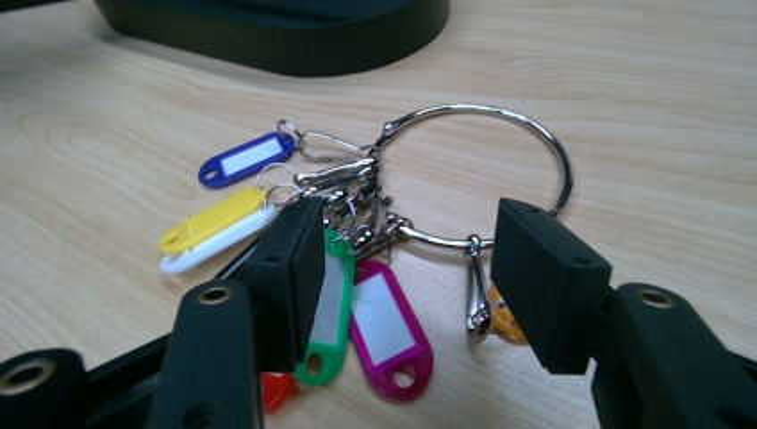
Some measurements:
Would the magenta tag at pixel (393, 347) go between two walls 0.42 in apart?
no
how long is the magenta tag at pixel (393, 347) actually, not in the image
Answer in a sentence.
Tip to tip, the magenta tag at pixel (393, 347) measures about 1.7 in.
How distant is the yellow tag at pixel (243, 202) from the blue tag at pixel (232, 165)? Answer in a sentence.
A string stretched from the blue tag at pixel (232, 165) to the yellow tag at pixel (243, 202) would measure 1.2 in.
